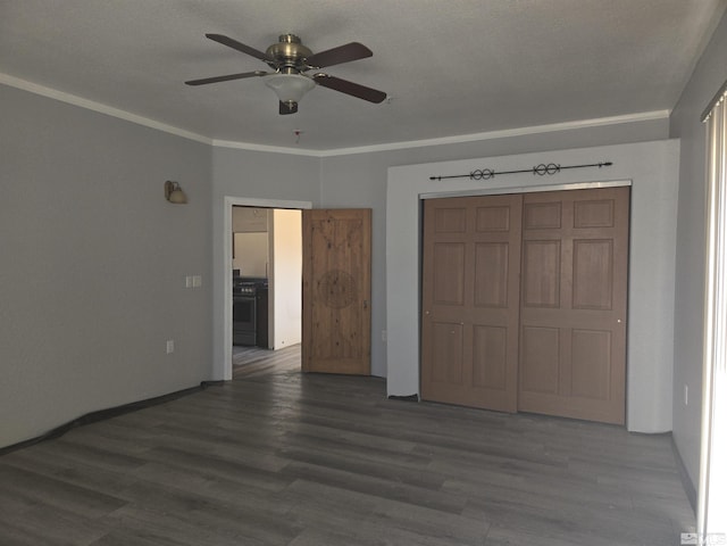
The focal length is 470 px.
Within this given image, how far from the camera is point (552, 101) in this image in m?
3.92

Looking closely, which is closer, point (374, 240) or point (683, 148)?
point (683, 148)

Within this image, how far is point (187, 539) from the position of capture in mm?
2396

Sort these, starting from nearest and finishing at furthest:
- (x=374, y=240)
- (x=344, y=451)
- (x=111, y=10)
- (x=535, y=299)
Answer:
(x=111, y=10), (x=344, y=451), (x=535, y=299), (x=374, y=240)

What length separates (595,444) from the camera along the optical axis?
3.65 m

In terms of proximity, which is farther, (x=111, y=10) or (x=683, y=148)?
(x=683, y=148)

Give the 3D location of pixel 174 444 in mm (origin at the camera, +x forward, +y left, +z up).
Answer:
(3629, 1464, -1323)

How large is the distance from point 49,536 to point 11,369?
5.16 feet

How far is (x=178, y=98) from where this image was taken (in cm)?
391

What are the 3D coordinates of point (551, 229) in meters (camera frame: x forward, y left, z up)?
(4.21, -1.69, 0.39)

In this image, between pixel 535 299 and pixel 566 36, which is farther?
pixel 535 299

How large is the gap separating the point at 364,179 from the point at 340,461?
11.2 feet

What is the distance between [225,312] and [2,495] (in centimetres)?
276

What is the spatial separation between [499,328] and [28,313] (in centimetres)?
392

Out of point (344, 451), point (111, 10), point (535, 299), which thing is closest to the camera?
point (111, 10)

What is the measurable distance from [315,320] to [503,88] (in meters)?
3.39

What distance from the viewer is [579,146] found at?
14.7 ft

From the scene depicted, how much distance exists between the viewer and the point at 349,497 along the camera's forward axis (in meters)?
2.81

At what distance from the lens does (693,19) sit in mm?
2570

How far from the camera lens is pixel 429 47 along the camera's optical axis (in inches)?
115

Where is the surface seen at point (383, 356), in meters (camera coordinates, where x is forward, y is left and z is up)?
(5.59, -0.24, -0.99)

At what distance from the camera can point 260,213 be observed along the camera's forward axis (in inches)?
294

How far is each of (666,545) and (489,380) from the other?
2.15 metres
